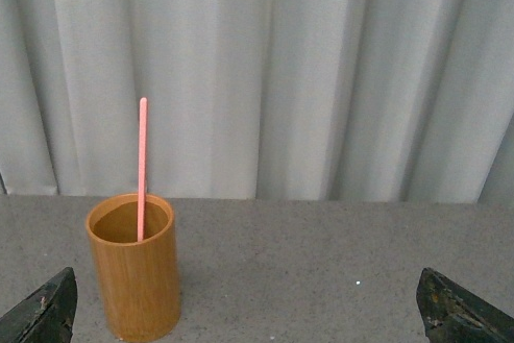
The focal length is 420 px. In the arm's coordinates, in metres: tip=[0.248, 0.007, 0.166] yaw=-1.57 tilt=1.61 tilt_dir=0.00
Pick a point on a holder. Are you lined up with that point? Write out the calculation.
Holder: at (133, 268)
Spot straight below the gripper: below the picture
Error right in the picture ≈ -0.075 m
Error up in the picture ≈ 0.210 m
Picture right, in the arm's axes = (cos(yaw), sin(yaw)) = (cos(-1.57), sin(-1.57)) = (0.001, -1.000)
Picture up, in the arm's axes = (-sin(yaw), cos(yaw)) = (1.000, 0.001)
Move = error right × picture right + error up × picture up = -0.075 × (0.001, -1.000) + 0.210 × (1.000, 0.001) = (0.210, 0.075) m
Target = tip + move = (0.248, 0.007) + (0.210, 0.075) = (0.458, 0.082) m
Distance to move = √(0.210² + 0.075²) = 0.223 m
Lined up (within 0.02 m)? 0.223 ≥ 0.02, so no
